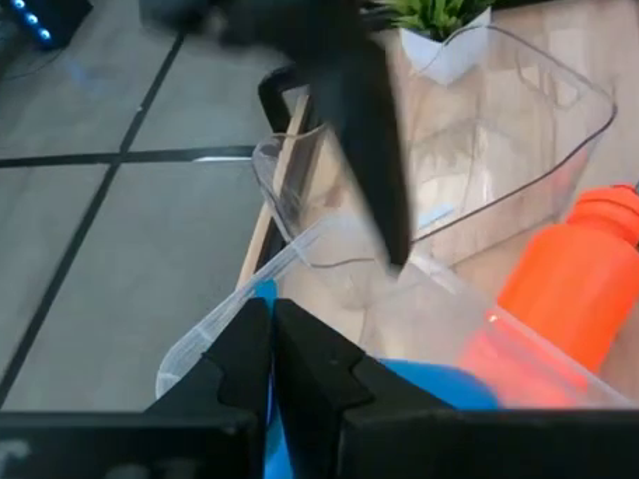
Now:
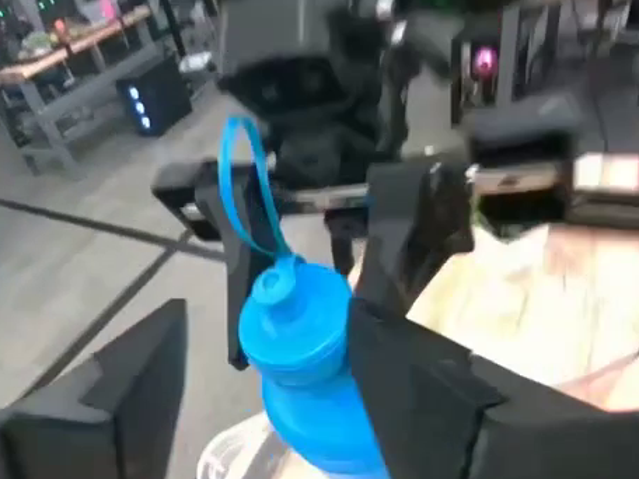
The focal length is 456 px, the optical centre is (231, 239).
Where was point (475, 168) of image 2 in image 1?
moved
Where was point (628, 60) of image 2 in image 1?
out of view
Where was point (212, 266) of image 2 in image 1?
[166, 167]
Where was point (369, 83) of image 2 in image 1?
moved
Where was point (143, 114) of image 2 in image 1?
[38, 25]
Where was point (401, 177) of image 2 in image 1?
moved
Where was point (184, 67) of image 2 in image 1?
out of view
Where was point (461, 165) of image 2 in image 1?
moved
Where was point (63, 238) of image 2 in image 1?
[1, 186]
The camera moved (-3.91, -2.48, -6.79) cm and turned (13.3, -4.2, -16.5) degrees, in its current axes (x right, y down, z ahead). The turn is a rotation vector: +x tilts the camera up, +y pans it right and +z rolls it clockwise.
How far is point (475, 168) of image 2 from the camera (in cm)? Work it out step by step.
In image 1: it moved, so can't triangulate
Estimated depth: about 16.3 cm
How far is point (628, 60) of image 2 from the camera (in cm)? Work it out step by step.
In image 1: out of view, so can't triangulate
Estimated depth: about 216.7 cm
